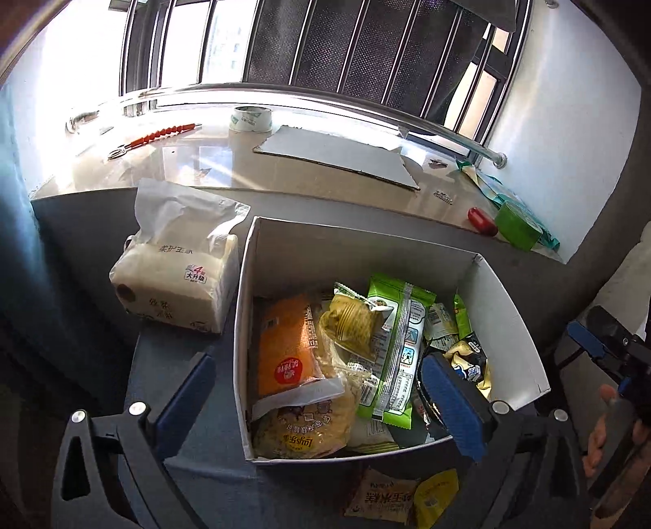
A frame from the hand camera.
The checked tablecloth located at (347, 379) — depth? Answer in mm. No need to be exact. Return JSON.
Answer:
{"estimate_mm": null}
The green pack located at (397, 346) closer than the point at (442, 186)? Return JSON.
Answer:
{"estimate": true}
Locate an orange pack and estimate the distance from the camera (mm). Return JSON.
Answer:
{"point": [287, 346], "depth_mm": 219}
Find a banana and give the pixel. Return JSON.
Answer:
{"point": null}
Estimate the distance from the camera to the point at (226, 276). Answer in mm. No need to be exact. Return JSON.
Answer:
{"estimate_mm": 246}
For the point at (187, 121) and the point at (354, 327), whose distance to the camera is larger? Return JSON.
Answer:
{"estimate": "point at (187, 121)"}
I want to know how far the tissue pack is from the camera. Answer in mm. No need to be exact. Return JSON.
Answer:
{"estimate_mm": 216}
